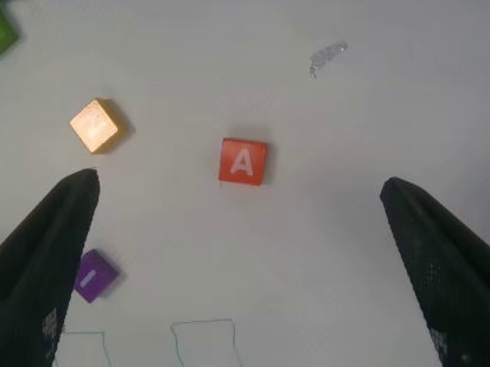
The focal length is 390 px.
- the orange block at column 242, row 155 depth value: 10 in
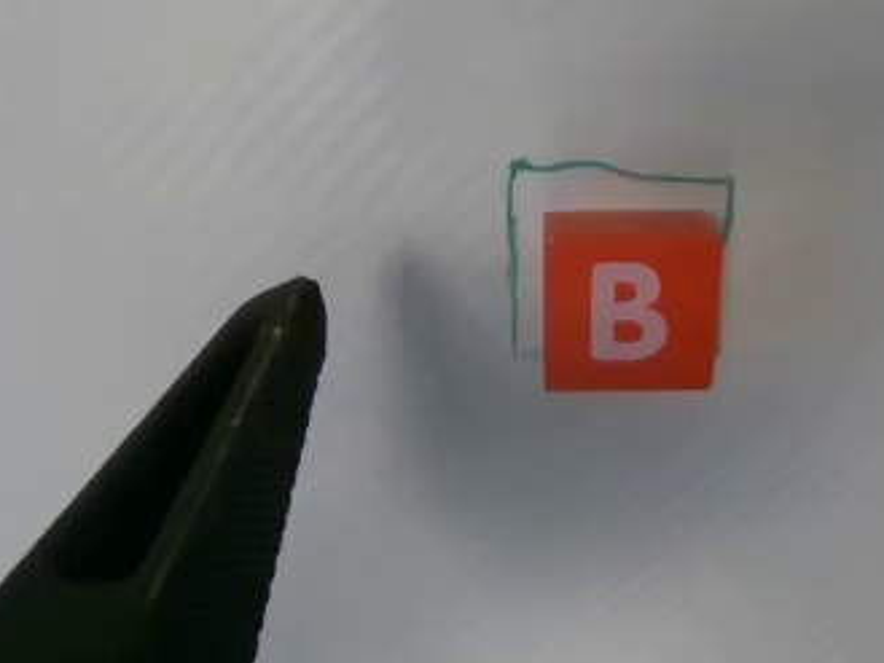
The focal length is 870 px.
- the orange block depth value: 6 in
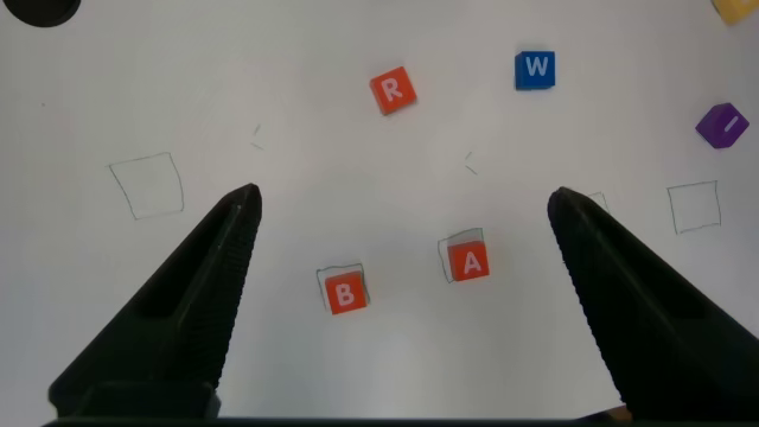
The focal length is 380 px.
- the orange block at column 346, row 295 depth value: 13 in
